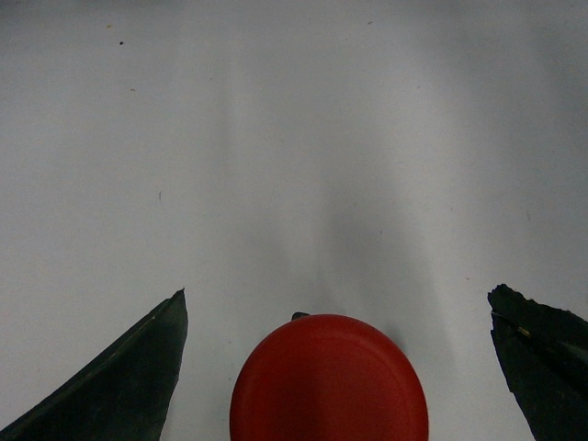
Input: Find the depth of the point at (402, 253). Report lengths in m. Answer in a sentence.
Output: Measured from the camera, the point at (402, 253) is 0.152 m away.
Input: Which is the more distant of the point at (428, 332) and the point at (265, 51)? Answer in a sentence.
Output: When the point at (428, 332) and the point at (265, 51) are compared by camera distance, the farther is the point at (265, 51).
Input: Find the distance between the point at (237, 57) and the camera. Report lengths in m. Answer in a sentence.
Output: In camera coordinates, the point at (237, 57) has a depth of 0.191 m.
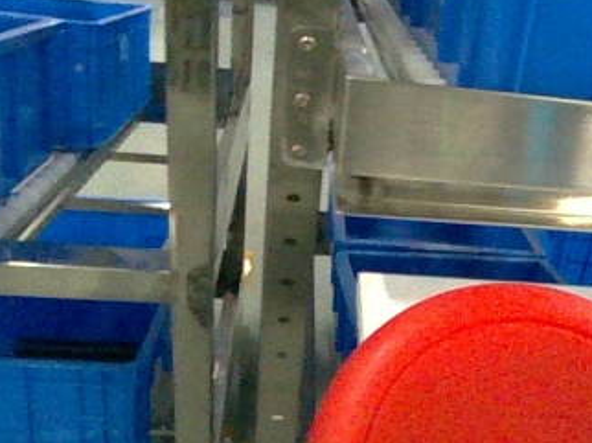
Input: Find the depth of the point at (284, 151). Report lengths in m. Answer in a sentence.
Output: Measured from the camera, the point at (284, 151) is 0.685 m away.
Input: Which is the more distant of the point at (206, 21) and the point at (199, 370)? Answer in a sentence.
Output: When the point at (206, 21) and the point at (199, 370) are compared by camera distance, the farther is the point at (199, 370).
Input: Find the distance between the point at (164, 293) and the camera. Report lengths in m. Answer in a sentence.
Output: In camera coordinates, the point at (164, 293) has a depth of 0.742 m.
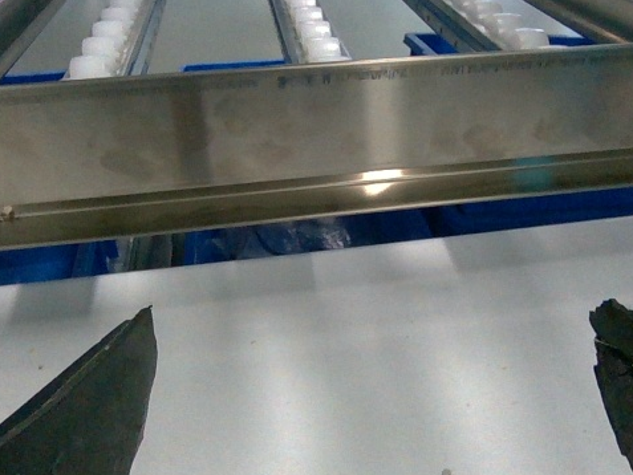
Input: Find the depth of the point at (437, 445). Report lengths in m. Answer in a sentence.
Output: Measured from the camera, the point at (437, 445) is 0.313 m away.
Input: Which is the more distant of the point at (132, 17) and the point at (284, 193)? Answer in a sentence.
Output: When the point at (132, 17) and the point at (284, 193) are compared by camera distance, the farther is the point at (132, 17).
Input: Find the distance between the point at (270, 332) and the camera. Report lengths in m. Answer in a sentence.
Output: In camera coordinates, the point at (270, 332) has a depth of 0.363 m.
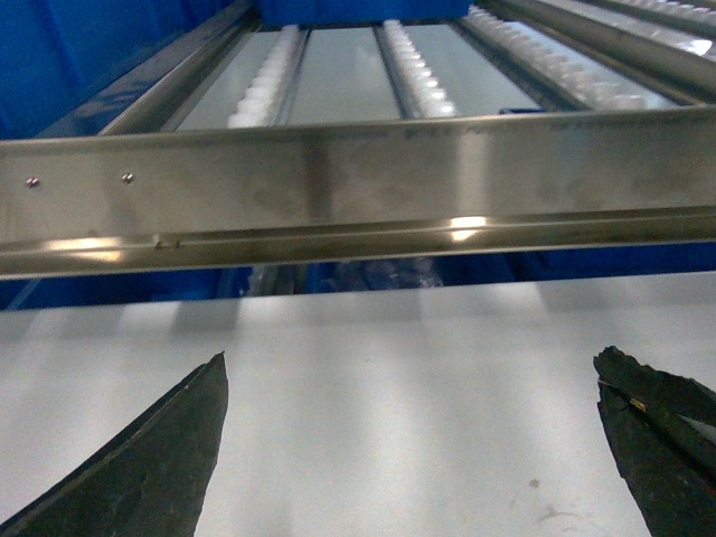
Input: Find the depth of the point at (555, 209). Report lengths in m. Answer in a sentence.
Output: Measured from the camera, the point at (555, 209) is 0.296 m away.
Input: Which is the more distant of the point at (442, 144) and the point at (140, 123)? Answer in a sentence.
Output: When the point at (442, 144) and the point at (140, 123) are compared by camera distance, the farther is the point at (140, 123).
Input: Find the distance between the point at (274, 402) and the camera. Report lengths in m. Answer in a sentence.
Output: In camera coordinates, the point at (274, 402) has a depth of 0.330 m.
